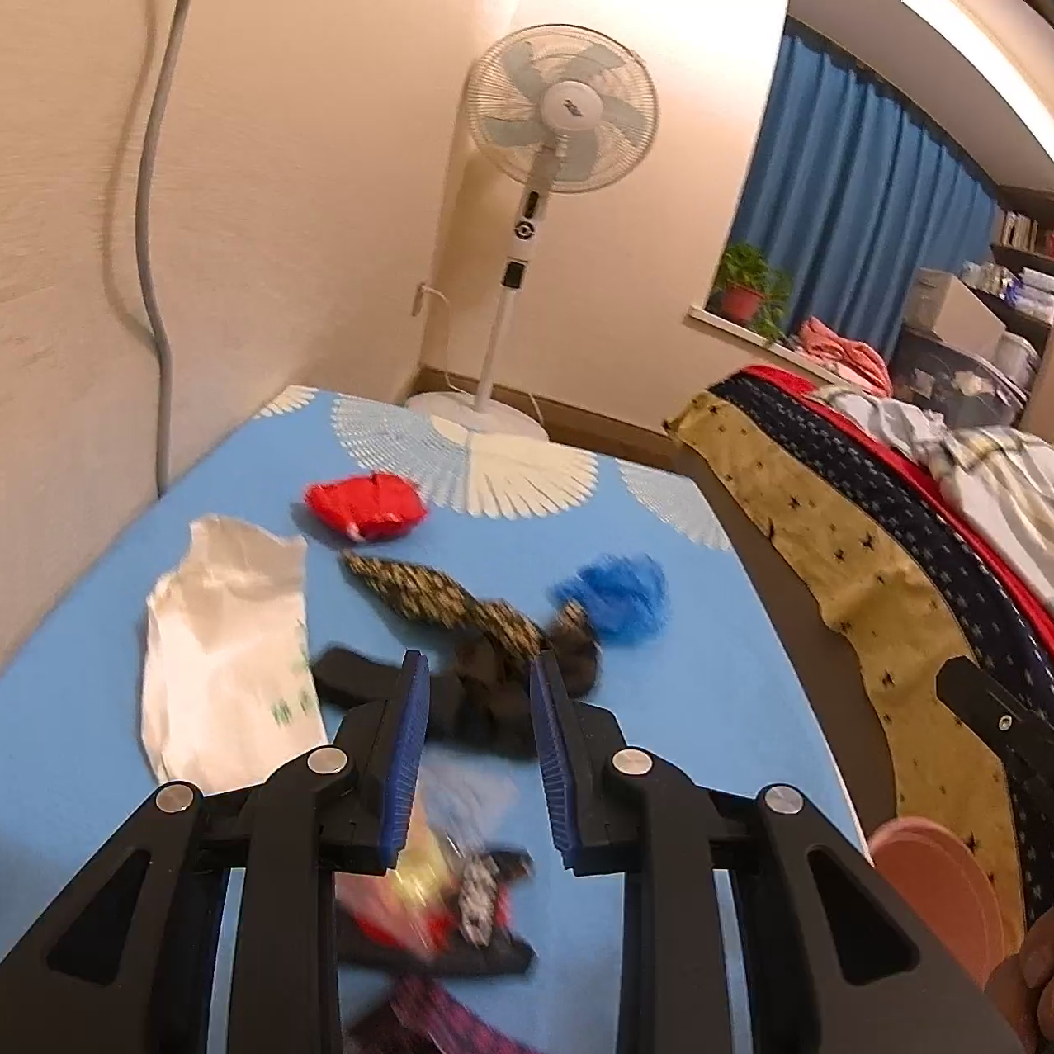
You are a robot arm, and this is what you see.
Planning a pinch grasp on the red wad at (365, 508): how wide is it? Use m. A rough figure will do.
0.07
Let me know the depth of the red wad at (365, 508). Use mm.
325
